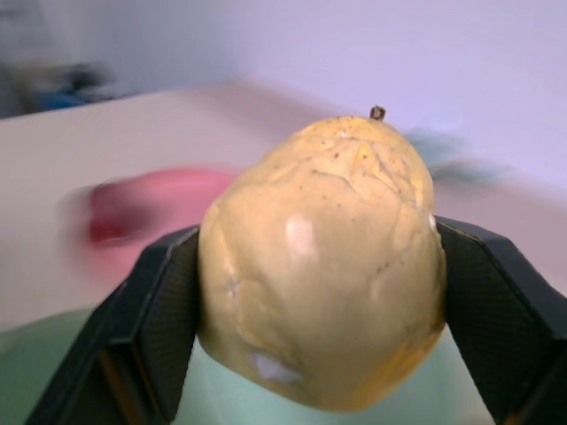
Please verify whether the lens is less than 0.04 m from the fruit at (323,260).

nope

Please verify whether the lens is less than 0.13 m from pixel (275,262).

yep

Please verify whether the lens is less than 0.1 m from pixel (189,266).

yep

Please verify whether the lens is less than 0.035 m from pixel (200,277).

nope

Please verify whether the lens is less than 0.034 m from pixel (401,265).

nope

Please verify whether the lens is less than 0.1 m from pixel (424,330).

yep

